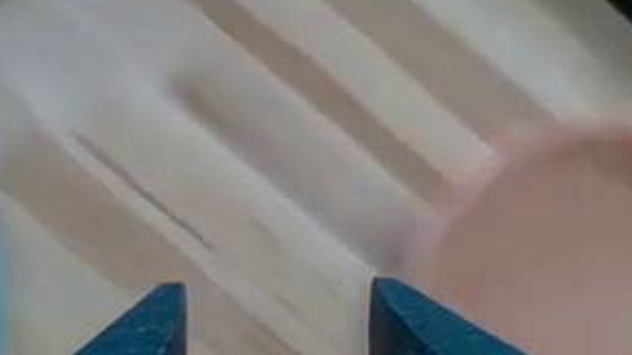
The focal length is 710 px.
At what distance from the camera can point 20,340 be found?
1.123ft

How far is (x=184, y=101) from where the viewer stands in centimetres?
35.3

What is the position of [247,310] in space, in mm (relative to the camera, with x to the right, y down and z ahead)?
(-36, 69, 365)

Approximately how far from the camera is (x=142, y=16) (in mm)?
346

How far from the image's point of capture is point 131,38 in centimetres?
34.6

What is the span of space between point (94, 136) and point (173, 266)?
7.7 cm

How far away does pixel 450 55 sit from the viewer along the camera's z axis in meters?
0.38

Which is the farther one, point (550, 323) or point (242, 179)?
point (550, 323)

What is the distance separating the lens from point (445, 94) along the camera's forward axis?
37.8cm

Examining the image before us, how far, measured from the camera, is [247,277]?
14.32 inches

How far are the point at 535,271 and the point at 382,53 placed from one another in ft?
0.46

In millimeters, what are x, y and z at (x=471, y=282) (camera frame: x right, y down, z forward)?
(80, 55, 386)

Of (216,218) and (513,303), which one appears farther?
(513,303)

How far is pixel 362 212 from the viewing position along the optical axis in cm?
37.4

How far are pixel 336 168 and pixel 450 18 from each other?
0.315 feet

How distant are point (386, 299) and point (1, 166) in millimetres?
290

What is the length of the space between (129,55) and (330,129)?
108 mm

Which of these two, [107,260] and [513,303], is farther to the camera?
[513,303]

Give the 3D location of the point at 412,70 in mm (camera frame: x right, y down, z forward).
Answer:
(48, -55, 374)

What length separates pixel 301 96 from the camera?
364mm

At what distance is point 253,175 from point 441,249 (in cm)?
10.6
